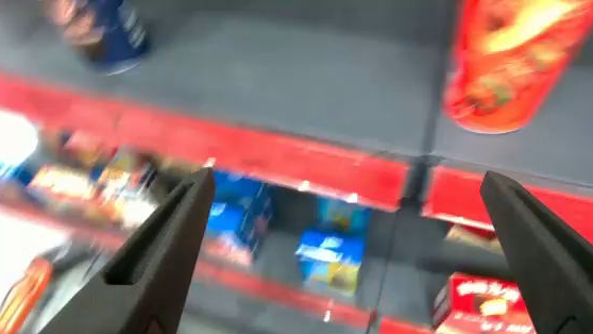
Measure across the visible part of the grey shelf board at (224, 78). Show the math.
Actual size: about 37.8 cm
Opposite edges: (36, 78), (440, 78)
Size in the image = 440 - 36 = 404 px
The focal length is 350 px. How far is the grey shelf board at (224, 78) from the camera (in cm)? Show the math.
Distance from the camera = focal length * actual size / size in the image = 350 * 37.8 / 404 = 32.7 cm
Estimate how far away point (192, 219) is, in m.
0.103
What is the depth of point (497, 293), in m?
0.493
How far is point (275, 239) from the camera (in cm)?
64.3
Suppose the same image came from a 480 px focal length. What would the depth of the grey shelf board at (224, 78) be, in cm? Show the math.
Distance from the camera = focal length * actual size / size in the image = 480 * 37.8 / 404 = 44.9 cm
